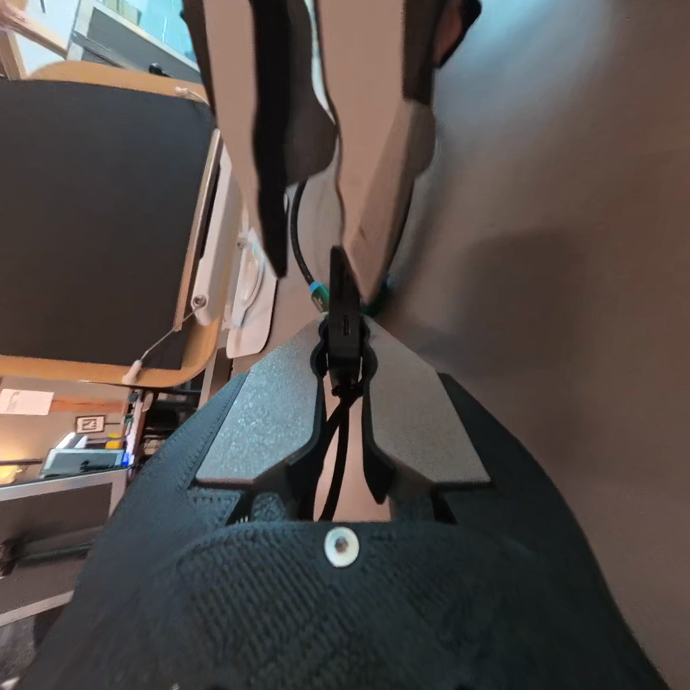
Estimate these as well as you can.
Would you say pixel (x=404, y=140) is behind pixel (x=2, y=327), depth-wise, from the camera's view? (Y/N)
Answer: N.
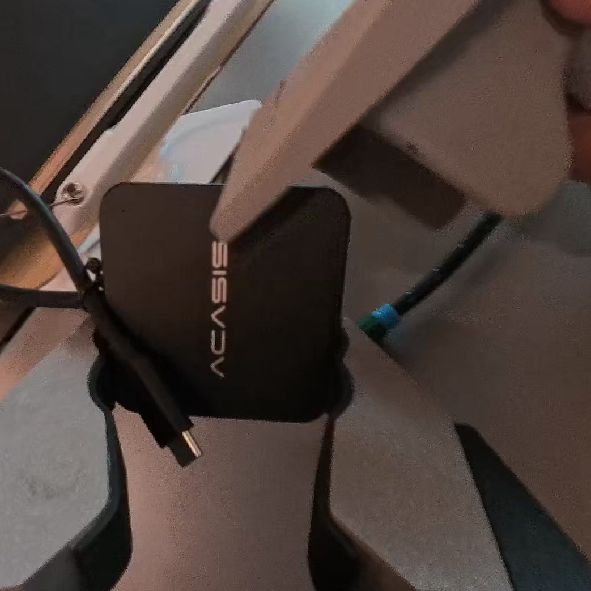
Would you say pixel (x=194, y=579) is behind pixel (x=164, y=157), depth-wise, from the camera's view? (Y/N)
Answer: N.
